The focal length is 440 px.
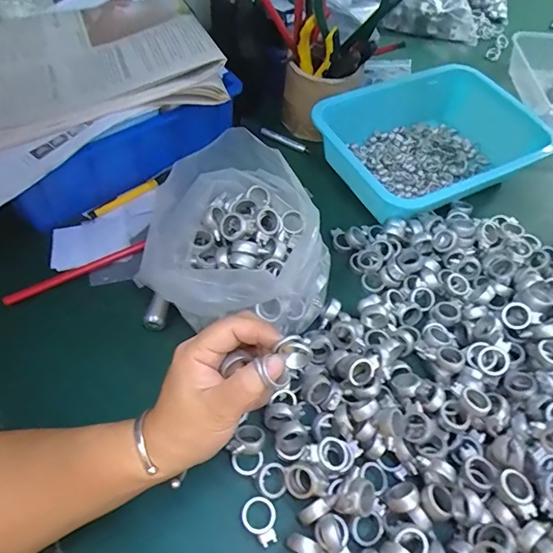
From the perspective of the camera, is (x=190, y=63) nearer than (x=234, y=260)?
No

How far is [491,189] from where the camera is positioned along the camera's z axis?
22.80 inches

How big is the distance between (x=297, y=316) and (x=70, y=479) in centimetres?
22.3

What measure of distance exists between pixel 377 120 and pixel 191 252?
338mm

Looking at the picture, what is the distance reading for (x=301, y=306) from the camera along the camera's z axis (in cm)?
42.1

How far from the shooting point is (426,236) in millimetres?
486

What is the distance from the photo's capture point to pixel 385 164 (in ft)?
1.855

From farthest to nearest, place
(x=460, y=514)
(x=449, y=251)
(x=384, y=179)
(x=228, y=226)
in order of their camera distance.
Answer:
(x=384, y=179)
(x=449, y=251)
(x=228, y=226)
(x=460, y=514)

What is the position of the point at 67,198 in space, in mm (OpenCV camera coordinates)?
(-225, -84, 474)

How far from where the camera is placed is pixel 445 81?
1.956 ft

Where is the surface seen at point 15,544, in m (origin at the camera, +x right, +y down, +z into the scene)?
(-0.173, 0.178, 0.292)

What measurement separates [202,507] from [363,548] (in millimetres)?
127

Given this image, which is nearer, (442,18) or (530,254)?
(530,254)

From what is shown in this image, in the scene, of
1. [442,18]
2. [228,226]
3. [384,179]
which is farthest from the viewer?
[442,18]

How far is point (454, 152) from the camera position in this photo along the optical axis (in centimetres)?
59.8

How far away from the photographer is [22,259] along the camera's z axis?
52.6cm

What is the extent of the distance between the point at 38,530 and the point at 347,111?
0.524 meters

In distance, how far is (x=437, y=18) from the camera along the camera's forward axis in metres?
0.749

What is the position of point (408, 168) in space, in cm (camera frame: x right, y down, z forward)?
(16.9, -13.8, 56.4)

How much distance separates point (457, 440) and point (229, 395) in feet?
0.729

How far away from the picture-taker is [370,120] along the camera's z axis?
0.588m

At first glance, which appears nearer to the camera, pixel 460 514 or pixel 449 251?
pixel 460 514

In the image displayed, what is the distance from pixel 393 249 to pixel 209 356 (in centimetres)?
27.7
